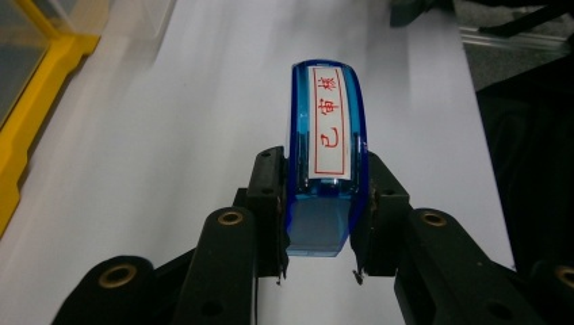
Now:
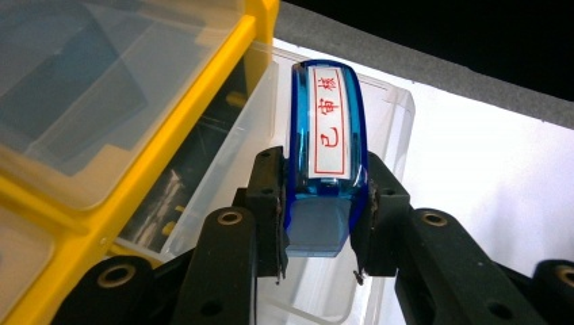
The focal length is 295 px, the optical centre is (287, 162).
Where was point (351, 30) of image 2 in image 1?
out of view
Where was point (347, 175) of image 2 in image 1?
moved
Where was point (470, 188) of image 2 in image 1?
out of view
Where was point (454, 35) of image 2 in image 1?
out of view
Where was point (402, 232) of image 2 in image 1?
on the gripper
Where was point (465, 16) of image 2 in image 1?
out of view
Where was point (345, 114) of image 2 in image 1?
moved
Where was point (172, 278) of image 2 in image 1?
on the gripper
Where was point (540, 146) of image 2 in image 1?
out of view
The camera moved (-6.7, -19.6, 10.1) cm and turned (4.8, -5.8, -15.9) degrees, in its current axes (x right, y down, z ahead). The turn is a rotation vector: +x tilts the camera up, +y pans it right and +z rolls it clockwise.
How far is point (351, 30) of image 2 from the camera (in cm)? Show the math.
In image 1: out of view, so can't triangulate
Estimated depth ≈ 124.2 cm
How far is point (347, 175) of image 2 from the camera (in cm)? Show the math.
In image 1: it moved, so can't triangulate
Estimated depth ≈ 7.8 cm
